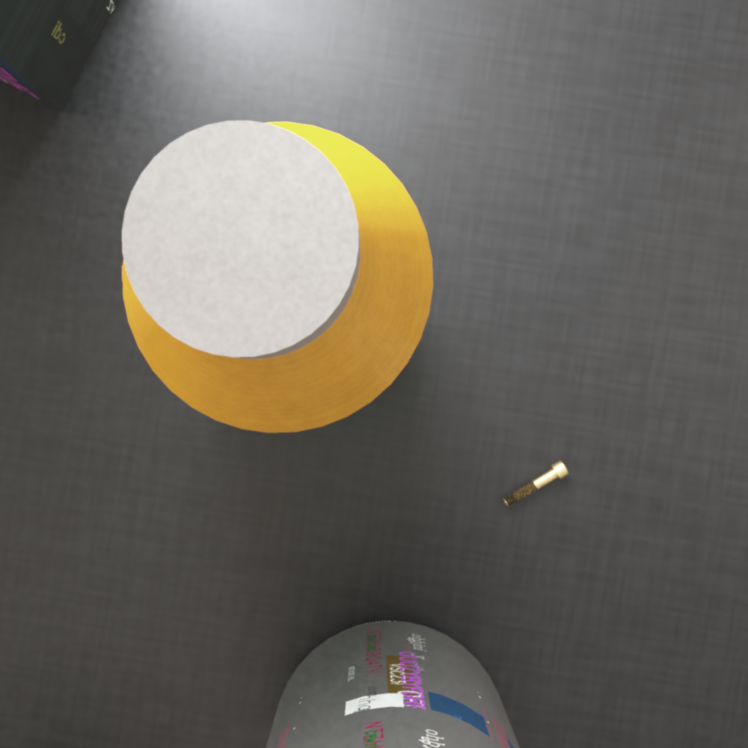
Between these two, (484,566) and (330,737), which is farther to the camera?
(484,566)

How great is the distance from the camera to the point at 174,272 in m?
0.119

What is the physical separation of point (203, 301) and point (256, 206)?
0.014 metres

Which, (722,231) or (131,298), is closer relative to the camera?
(131,298)

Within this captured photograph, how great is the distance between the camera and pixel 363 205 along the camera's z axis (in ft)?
0.477

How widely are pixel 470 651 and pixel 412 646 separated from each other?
1.41 inches

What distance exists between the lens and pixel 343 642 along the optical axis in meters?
0.251

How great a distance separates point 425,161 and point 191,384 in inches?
5.41

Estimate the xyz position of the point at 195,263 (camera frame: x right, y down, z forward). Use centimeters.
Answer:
(-2.3, -1.4, 11.9)

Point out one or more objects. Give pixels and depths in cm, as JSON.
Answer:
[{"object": "bolt", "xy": [538, 482], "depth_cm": 26.6}]

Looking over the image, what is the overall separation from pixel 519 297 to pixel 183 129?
107 mm

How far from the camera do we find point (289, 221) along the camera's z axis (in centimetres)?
11.9

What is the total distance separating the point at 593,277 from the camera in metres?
0.270

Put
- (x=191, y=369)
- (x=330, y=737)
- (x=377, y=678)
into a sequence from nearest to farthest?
(x=191, y=369)
(x=330, y=737)
(x=377, y=678)

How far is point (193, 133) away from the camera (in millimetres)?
119

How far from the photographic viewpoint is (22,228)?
0.270 metres

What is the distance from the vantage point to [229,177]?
119mm

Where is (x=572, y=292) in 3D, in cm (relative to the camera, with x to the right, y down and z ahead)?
(5.7, -2.3, 27.0)
